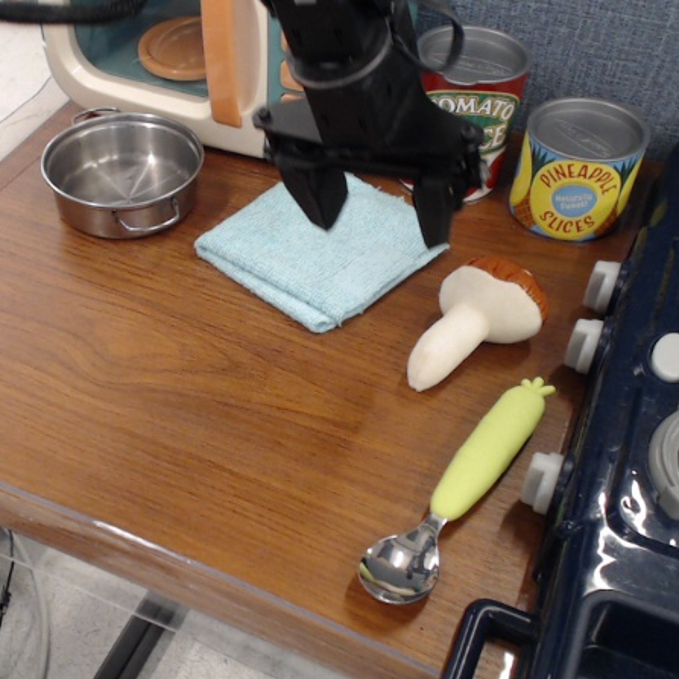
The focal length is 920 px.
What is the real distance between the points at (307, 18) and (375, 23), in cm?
3.1
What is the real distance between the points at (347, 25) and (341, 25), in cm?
0.2
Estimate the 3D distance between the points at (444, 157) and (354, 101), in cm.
4.8
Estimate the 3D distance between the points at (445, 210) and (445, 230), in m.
0.02
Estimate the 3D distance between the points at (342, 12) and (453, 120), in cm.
7.7
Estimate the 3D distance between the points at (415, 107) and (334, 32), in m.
0.07
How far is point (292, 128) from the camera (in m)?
0.40
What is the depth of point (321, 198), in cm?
42.9
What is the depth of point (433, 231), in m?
0.41
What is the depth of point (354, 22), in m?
0.32
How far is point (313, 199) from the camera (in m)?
0.42
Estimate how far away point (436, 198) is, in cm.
38.1
